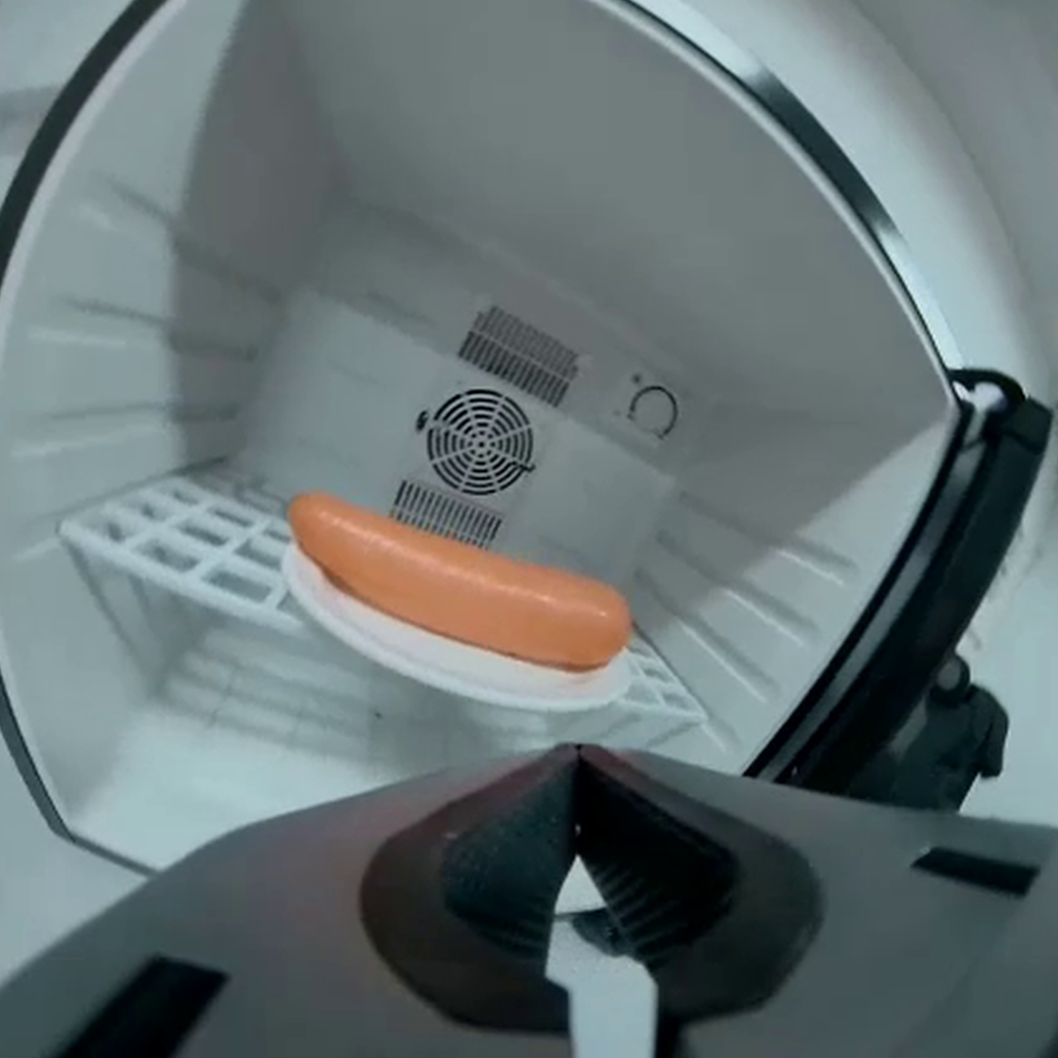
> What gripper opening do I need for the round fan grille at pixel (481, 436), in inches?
3.1 inches
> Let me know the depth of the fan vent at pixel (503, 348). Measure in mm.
265 millimeters
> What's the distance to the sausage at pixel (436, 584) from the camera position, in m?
0.151 meters
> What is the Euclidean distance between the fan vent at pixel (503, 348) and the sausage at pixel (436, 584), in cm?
20.4 centimeters
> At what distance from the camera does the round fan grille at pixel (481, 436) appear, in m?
0.278 meters
